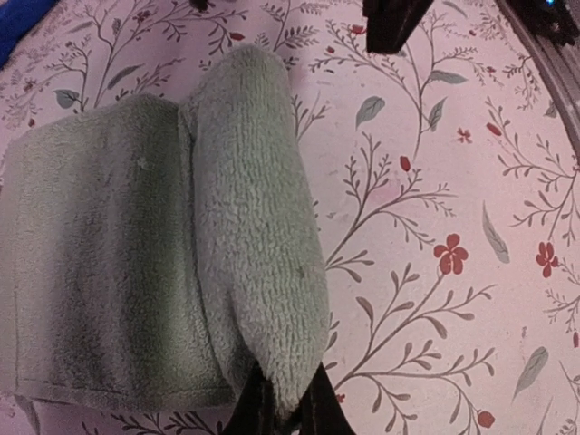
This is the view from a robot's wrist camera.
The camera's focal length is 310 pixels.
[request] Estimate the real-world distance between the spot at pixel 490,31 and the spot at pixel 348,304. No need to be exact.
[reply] Estimated: 252 millimeters.
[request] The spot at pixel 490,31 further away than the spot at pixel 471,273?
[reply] yes
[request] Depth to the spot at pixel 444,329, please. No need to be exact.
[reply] About 111 millimeters from the camera.
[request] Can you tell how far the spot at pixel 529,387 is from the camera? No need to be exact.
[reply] Roughly 98 millimeters from the viewpoint.
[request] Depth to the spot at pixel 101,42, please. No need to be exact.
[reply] About 181 millimeters.
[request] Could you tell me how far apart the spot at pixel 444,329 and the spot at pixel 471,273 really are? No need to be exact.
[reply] It's about 29 millimeters.
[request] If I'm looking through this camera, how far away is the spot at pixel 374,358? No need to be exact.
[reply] Its depth is about 108 millimeters.
